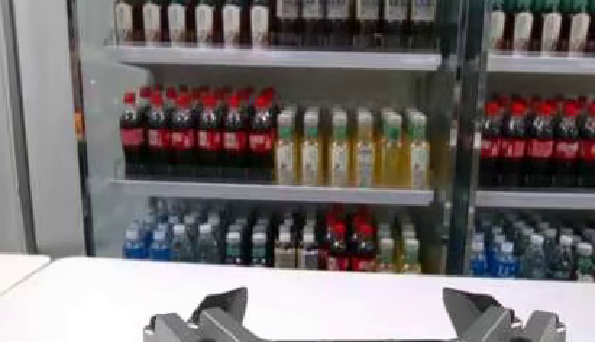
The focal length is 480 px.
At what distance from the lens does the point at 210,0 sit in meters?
1.27

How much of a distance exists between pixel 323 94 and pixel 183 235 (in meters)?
0.63

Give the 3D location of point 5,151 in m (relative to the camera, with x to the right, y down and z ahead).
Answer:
(-1.222, -0.081, 2.040)

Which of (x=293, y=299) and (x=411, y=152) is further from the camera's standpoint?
(x=411, y=152)

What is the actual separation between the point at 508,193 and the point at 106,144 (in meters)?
1.12

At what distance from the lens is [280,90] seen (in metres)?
1.56

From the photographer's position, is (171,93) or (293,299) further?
(171,93)

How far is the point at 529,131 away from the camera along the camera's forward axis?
125.3 cm

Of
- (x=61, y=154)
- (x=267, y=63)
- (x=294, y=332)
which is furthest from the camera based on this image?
(x=61, y=154)

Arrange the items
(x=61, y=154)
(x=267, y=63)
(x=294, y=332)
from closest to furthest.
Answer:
(x=294, y=332) → (x=267, y=63) → (x=61, y=154)

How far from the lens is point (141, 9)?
1288 mm

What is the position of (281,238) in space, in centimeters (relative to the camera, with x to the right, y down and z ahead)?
(-4.3, 18.8, 133.1)

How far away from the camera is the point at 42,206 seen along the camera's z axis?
207.0 centimetres

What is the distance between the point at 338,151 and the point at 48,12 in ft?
4.49

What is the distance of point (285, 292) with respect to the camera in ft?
1.86

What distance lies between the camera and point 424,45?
125.4cm

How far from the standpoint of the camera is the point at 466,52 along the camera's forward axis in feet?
3.73

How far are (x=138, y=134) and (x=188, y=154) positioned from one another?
0.15 m

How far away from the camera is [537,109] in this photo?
1.26 metres

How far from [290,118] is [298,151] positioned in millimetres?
94

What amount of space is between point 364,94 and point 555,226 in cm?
72.7

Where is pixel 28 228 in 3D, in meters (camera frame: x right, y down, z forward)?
(-1.142, 0.243, 2.063)
